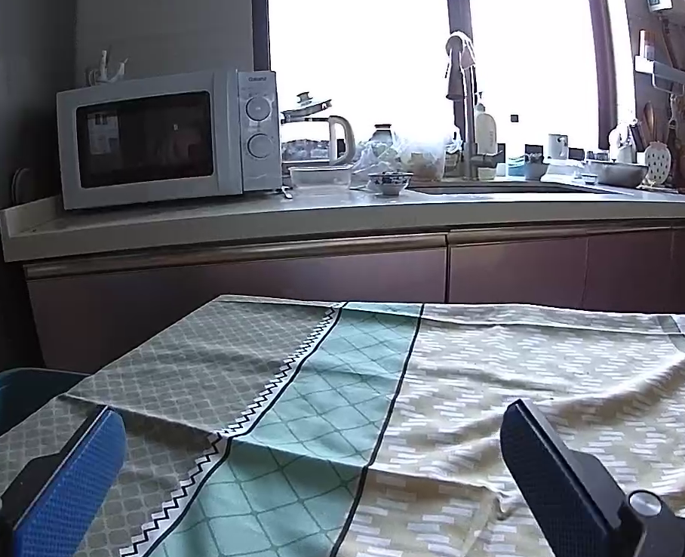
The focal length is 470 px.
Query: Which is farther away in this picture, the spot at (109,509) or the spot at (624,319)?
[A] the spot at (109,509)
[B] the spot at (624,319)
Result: B
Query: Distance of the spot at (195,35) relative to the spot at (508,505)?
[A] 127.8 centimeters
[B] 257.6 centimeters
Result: A
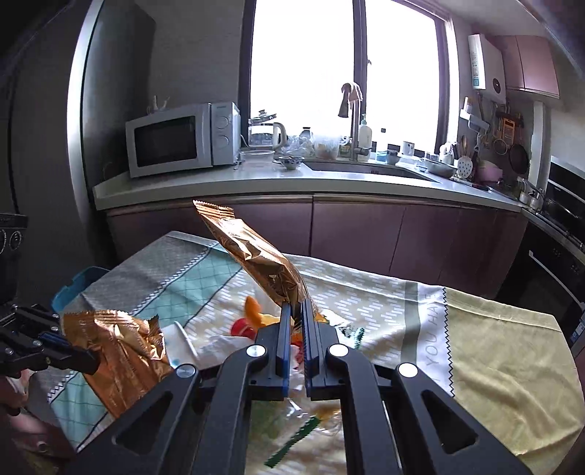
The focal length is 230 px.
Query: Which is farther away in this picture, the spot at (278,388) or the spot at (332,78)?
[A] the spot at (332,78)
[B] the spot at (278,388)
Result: A
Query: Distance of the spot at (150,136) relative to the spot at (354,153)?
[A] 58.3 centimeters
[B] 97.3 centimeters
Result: B
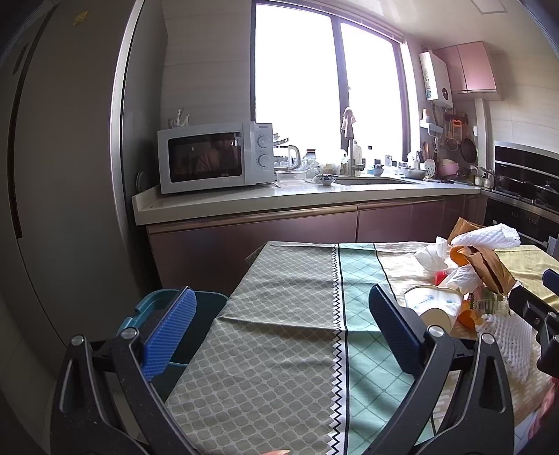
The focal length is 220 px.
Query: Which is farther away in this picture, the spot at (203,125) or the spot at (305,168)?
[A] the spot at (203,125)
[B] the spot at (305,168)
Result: B
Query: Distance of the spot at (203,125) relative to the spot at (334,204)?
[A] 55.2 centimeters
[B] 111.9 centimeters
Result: A
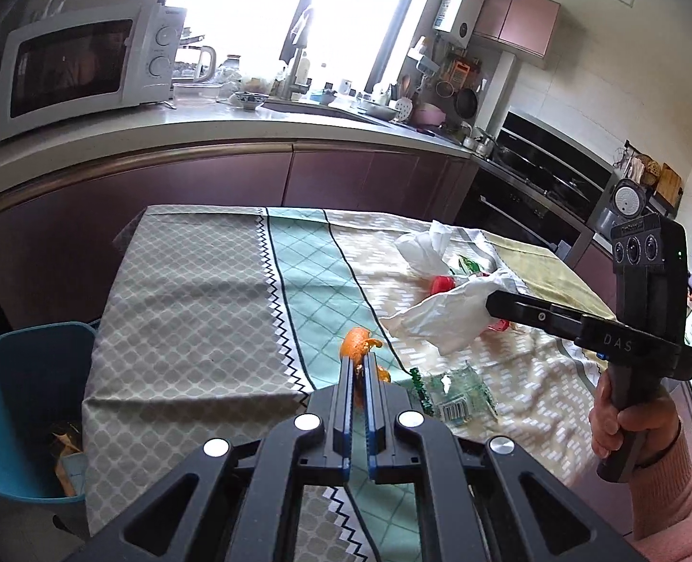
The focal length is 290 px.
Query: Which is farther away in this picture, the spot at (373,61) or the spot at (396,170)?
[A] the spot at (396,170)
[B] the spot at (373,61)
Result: B
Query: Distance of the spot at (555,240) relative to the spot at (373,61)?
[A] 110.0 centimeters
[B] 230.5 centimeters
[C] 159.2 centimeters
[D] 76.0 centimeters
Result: C
